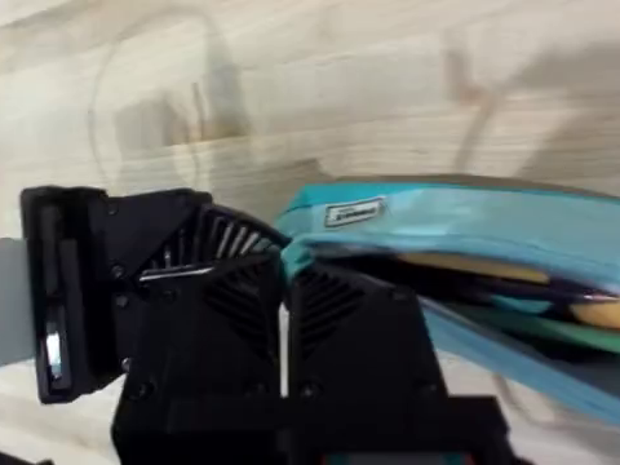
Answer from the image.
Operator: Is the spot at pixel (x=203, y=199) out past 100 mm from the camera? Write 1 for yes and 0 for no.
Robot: 1
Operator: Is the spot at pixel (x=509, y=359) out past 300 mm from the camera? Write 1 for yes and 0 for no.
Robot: 0
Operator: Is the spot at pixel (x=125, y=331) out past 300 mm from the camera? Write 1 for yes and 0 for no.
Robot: 0
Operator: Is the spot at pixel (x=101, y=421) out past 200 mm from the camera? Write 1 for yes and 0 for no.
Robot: 1
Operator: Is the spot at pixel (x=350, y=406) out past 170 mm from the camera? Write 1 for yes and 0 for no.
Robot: 0
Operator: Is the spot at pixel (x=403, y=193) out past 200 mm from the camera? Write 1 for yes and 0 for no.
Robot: 1
